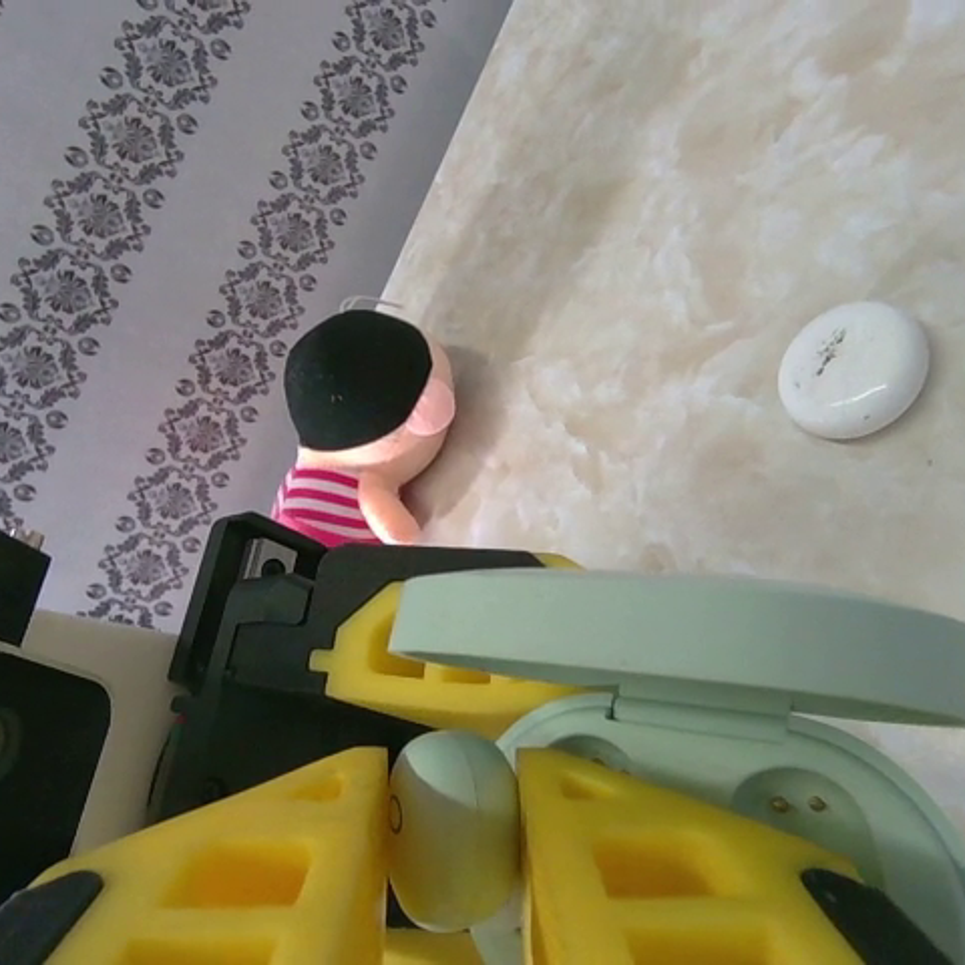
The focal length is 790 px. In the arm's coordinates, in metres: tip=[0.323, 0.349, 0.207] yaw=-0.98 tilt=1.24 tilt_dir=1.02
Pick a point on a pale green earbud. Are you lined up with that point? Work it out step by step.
Pale green earbud: at (459, 825)
Spot straight below the gripper: (454, 789)
Error right in the picture ~ 0.006 m
Error up in the picture ~ -0.005 m
Picture right, in the arm's axes = (cos(yaw), sin(yaw)) = (cos(-0.98), sin(-0.98)) = (0.557, -0.830)
Picture up, in the arm's axes = (-sin(yaw), cos(yaw)) = (0.830, 0.557)
Move = error right * picture right + error up * picture up = 0.006 * (0.557, -0.830) + (-0.005) * (0.830, 0.557) = (-0.001, -0.008) m
Target = tip + move = (0.323, 0.349) + (-0.001, -0.008) = (0.322, 0.341) m
Length of the move = sqrt((-0.001)**2 + (-0.008)**2) = 0.008 m
Lined up (within 0.02 m)? 0.008 < 0.02, so yes
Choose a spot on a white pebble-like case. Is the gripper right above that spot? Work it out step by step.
White pebble-like case: at (853, 368)
Spot straight below the gripper: (454, 789)
Error right in the picture ~ 0.010 m
Error up in the picture ~ 0.158 m
Picture right, in the arm's axes = (cos(yaw), sin(yaw)) = (cos(-0.98), sin(-0.98)) = (0.557, -0.830)
Picture up, in the arm's axes = (-sin(yaw), cos(yaw)) = (0.830, 0.557)
Move = error right * picture right + error up * picture up = 0.010 * (0.557, -0.830) + 0.158 * (0.830, 0.557) = (0.137, 0.080) m
Target = tip + move = (0.323, 0.349) + (0.137, 0.080) = (0.460, 0.429) m
Length of the move = sqrt(0.137**2 + 0.080**2) = 0.159 m
Lined up (within 0.02 m)? 0.159 >= 0.02, so no
